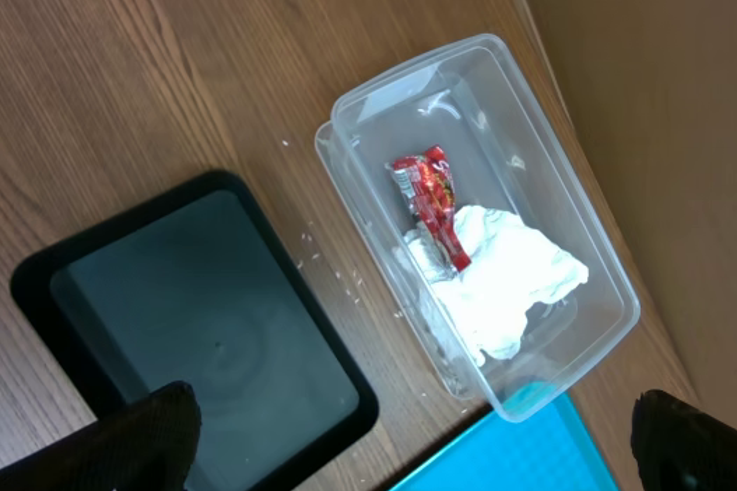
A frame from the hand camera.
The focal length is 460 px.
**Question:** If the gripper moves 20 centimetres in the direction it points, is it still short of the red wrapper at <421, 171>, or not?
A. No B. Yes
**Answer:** B.

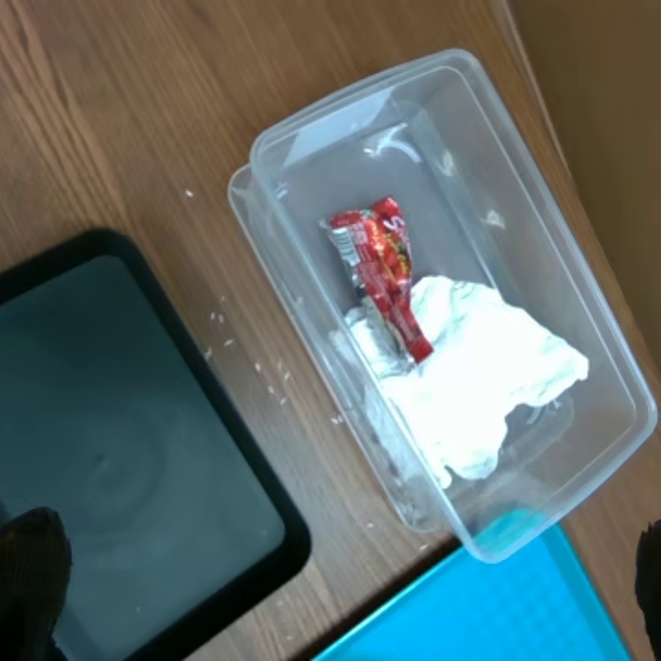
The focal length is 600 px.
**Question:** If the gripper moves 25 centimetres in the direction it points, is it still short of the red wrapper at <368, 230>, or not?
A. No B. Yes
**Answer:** B.

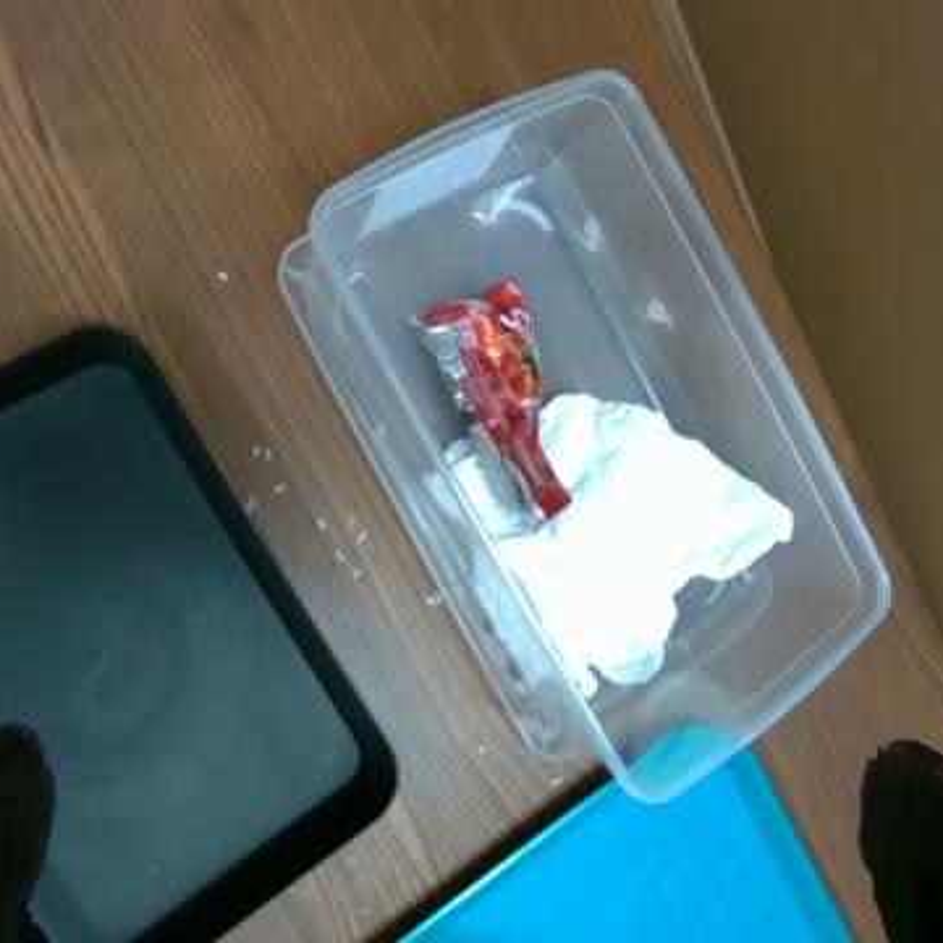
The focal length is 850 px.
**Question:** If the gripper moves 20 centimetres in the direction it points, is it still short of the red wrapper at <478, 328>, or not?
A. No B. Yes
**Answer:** B.

